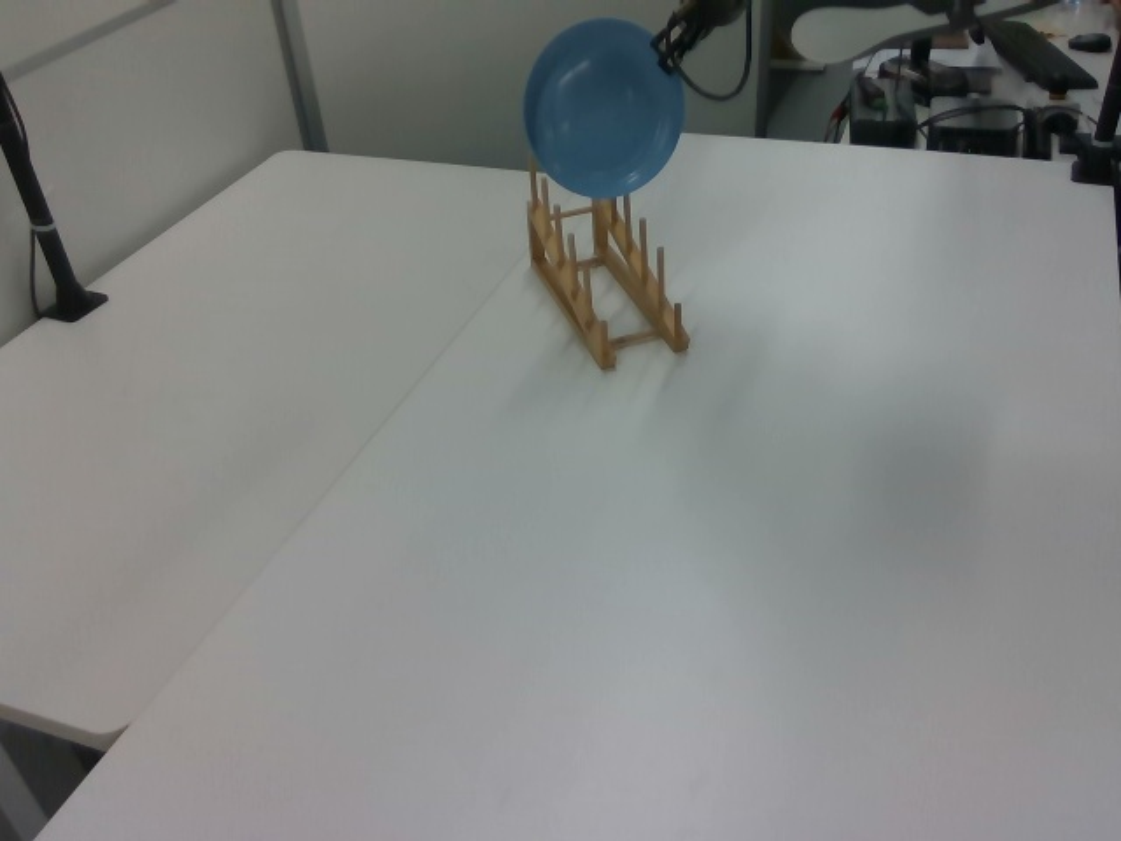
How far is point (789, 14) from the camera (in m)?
0.955
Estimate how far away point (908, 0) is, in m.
0.905
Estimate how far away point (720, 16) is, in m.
1.104
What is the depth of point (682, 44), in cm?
118.4
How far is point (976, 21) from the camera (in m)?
0.913
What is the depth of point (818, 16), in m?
0.936
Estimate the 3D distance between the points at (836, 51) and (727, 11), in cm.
17.9
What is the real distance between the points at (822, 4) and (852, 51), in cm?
5.5
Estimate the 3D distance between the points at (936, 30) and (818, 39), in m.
0.099
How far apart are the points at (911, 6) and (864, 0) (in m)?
0.040
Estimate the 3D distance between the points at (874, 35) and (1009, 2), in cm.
11.1
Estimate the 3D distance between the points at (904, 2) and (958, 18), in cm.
4.9
